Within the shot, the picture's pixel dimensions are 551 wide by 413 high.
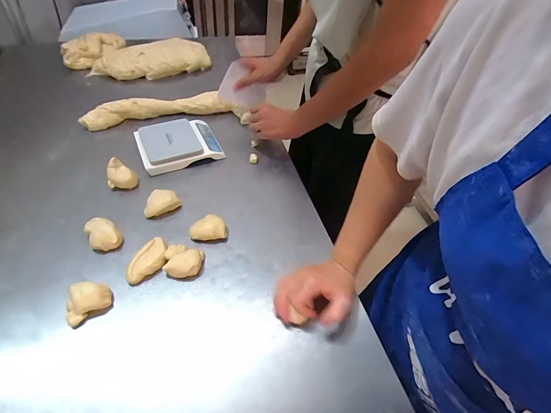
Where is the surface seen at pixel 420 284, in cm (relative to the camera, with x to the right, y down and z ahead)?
(20.1, 10.8, 43.1)

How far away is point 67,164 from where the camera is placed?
0.713 meters

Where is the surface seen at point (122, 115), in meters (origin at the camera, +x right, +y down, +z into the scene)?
(-0.402, -0.238, 0.816)

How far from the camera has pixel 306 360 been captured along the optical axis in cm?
48.1

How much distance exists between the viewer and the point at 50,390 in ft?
1.421

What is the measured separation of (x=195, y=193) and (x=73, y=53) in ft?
2.383

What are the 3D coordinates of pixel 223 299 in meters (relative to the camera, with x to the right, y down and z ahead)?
(-0.088, 0.158, 0.527)

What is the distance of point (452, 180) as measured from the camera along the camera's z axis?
255 mm

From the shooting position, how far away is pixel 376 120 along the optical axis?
418 millimetres

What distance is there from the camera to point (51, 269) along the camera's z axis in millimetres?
538

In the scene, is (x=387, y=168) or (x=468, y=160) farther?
(x=387, y=168)

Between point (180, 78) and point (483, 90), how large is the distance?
0.980m

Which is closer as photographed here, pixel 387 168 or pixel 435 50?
pixel 435 50

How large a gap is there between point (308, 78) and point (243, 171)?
0.261 meters

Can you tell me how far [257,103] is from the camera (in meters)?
0.821

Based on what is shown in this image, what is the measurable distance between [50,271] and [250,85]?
58.9cm

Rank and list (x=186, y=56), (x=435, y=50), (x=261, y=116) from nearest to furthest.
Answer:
1. (x=435, y=50)
2. (x=261, y=116)
3. (x=186, y=56)

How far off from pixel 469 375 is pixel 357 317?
186mm

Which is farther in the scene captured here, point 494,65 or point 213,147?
point 213,147

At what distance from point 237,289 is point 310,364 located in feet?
0.548

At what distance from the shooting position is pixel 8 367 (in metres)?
0.454

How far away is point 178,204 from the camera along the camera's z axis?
25.28 inches

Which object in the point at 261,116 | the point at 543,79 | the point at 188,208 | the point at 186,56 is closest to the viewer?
the point at 543,79
